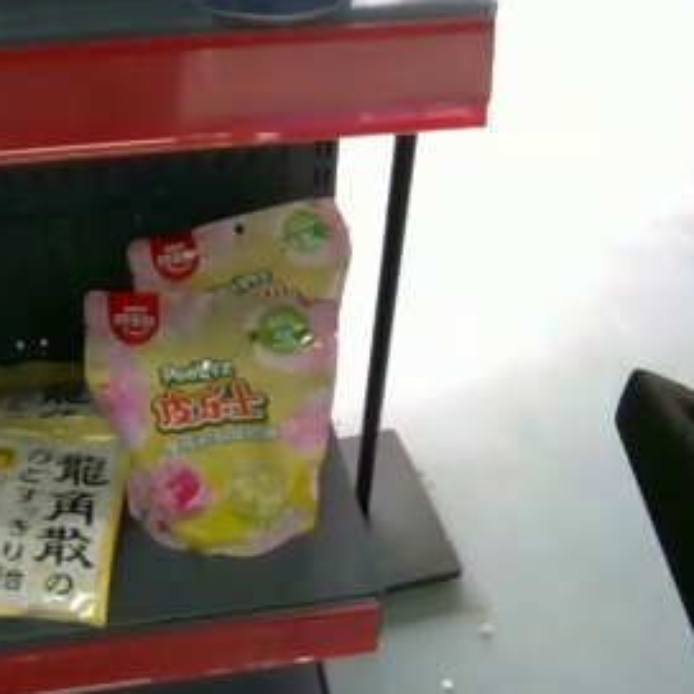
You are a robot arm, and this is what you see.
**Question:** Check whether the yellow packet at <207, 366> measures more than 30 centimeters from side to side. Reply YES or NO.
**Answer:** NO

